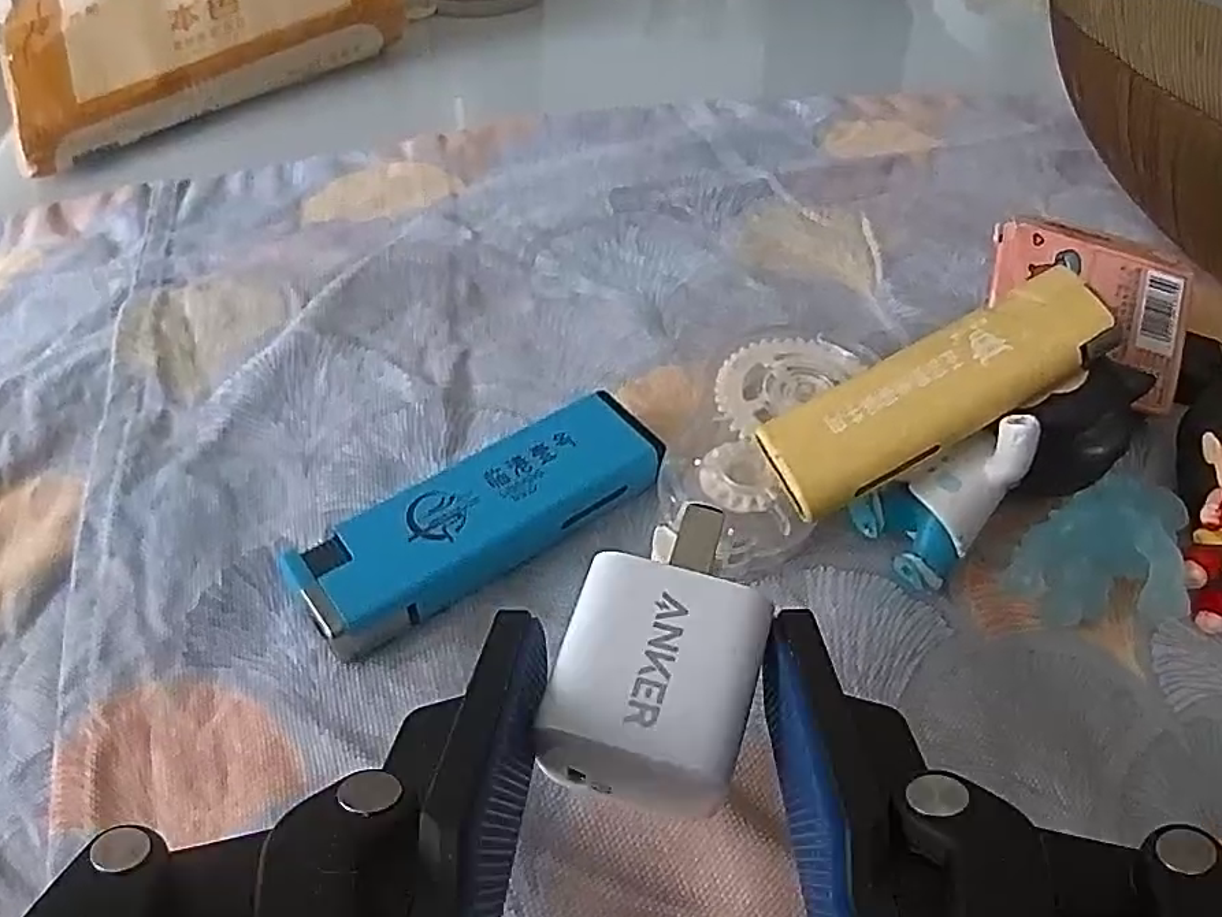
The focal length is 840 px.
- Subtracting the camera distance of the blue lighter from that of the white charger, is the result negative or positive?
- negative
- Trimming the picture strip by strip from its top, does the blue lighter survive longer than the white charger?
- no
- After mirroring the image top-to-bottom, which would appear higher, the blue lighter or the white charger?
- the white charger
